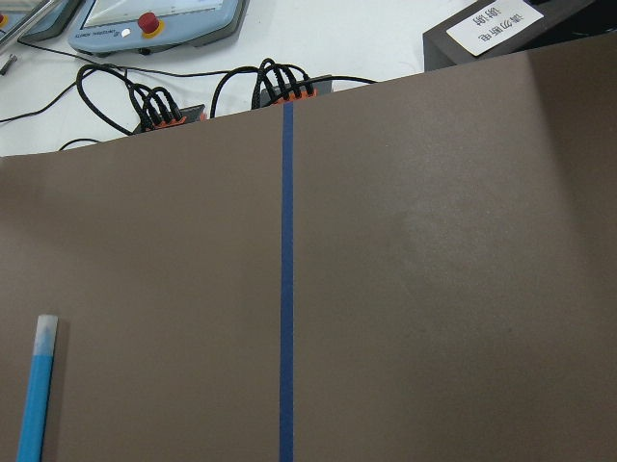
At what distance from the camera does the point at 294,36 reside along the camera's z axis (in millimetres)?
619

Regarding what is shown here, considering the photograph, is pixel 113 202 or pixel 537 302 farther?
pixel 113 202

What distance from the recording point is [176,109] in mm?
556

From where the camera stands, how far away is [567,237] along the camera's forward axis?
1.022 ft

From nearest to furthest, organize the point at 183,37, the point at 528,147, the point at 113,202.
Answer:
1. the point at 528,147
2. the point at 113,202
3. the point at 183,37

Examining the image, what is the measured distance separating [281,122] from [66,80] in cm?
49.2

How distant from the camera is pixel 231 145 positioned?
0.430m

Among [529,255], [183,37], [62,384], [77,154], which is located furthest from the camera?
[183,37]

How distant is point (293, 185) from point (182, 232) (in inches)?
4.31

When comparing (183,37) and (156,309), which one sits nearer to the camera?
(156,309)

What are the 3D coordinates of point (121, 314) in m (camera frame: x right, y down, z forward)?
(-0.161, 0.073, 0.384)

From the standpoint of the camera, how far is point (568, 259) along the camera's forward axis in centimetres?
30.5

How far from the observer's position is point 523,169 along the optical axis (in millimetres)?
341

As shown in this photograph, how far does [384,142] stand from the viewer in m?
0.385

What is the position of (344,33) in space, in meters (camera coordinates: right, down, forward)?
(0.048, -0.264, 0.597)

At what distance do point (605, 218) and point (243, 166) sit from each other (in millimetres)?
293

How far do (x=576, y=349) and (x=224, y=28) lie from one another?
583mm

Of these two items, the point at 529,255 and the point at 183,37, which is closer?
the point at 529,255

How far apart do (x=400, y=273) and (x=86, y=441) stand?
0.275m

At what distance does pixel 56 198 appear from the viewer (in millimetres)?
463

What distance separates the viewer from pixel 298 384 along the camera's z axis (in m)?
0.319

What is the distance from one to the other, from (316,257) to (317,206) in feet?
0.152

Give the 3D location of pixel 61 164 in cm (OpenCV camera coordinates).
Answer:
(-26.9, -7.1, 48.3)
